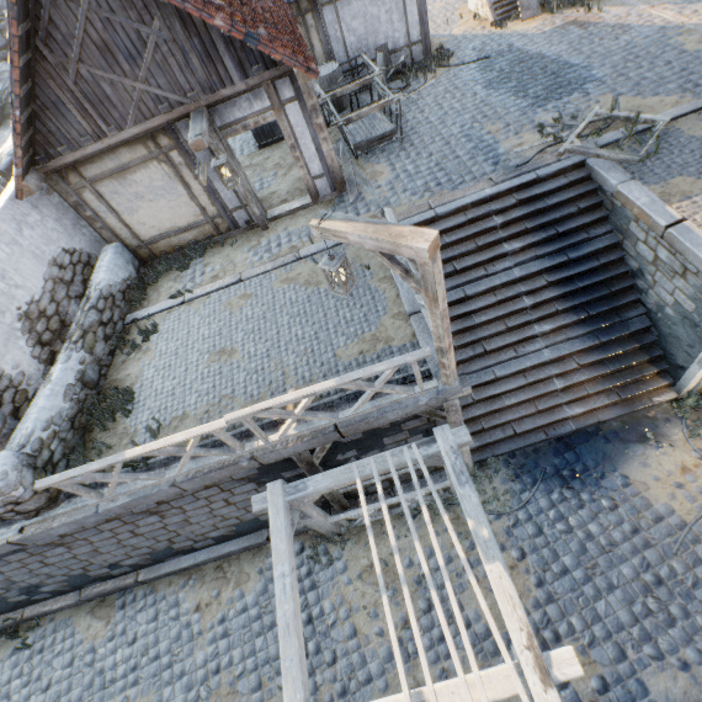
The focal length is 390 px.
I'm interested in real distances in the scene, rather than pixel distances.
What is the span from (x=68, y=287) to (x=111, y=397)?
8.84ft

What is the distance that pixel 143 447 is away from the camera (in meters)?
5.73

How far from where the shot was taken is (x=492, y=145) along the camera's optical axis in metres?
9.19

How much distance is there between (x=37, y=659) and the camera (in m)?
9.08

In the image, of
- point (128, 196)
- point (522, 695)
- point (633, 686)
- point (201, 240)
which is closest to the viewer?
point (522, 695)

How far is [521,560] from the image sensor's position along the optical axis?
7479mm

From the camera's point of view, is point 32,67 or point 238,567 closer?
point 32,67

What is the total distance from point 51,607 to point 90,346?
607 cm

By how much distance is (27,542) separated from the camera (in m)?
7.15

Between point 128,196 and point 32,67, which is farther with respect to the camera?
point 128,196

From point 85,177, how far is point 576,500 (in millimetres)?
12014

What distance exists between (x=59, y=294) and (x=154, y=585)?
265 inches

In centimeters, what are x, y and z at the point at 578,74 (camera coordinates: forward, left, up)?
(981, -589, 717)

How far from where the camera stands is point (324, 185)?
31.3 ft

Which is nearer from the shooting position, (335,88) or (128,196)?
(128,196)

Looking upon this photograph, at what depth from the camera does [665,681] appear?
616cm

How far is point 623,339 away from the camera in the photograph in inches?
323

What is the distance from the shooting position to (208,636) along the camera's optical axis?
328 inches

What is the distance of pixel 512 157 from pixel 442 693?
31.7 feet

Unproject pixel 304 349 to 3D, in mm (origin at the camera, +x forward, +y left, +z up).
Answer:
(7416, 861, 51)

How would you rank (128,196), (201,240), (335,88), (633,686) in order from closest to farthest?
(633,686) → (128,196) → (201,240) → (335,88)

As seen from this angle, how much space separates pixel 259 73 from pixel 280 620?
893 centimetres

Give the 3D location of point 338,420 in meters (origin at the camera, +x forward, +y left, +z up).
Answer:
(6.21, 0.20, -1.07)
